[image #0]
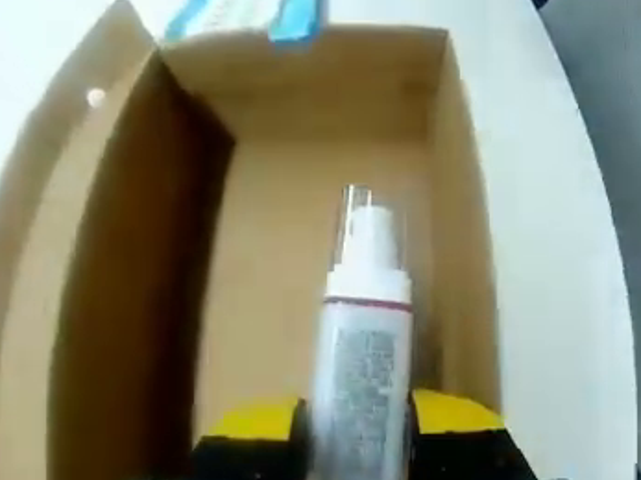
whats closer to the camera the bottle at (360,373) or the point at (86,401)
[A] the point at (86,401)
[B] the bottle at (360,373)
B
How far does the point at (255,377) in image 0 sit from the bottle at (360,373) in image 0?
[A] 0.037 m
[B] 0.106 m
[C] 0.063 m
B
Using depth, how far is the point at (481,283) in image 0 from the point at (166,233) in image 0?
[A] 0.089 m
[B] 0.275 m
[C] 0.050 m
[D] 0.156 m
D
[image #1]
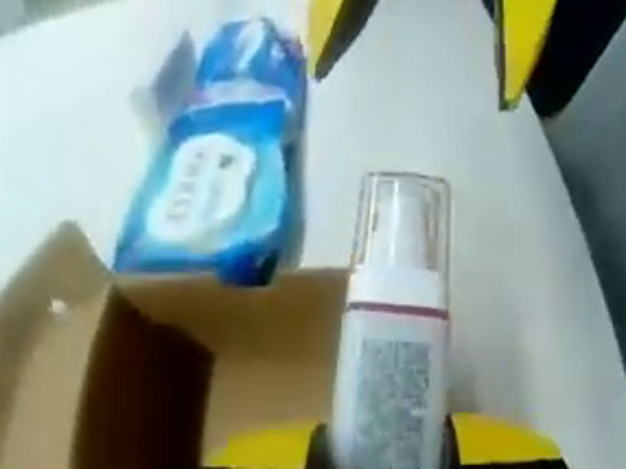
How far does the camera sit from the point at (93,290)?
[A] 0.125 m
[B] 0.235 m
B
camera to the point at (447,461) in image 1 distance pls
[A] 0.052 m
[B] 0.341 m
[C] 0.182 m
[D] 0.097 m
D
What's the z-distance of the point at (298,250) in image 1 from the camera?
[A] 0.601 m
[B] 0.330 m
B
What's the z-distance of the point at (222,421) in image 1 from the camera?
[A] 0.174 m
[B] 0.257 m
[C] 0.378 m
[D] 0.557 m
B
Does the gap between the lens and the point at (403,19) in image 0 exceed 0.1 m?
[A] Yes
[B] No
A
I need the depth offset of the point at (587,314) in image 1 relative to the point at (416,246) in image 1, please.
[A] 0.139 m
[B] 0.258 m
A
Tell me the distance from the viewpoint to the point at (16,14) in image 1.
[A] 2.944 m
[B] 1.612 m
A
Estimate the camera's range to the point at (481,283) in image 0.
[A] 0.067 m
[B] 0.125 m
B
